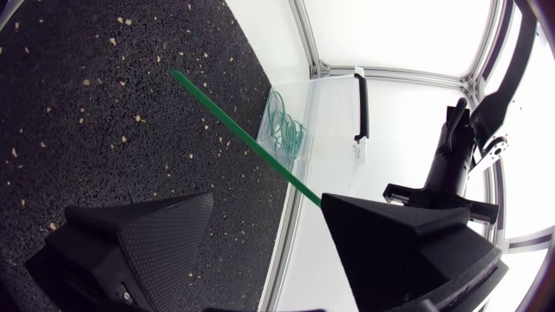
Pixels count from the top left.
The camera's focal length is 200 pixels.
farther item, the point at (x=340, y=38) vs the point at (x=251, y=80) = point at (x=340, y=38)
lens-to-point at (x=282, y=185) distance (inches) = 18.9
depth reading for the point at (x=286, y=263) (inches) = 20.2
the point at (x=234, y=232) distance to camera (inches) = 11.4
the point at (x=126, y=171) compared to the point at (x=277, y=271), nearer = point at (x=126, y=171)
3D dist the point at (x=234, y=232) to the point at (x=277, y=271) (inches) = 13.0
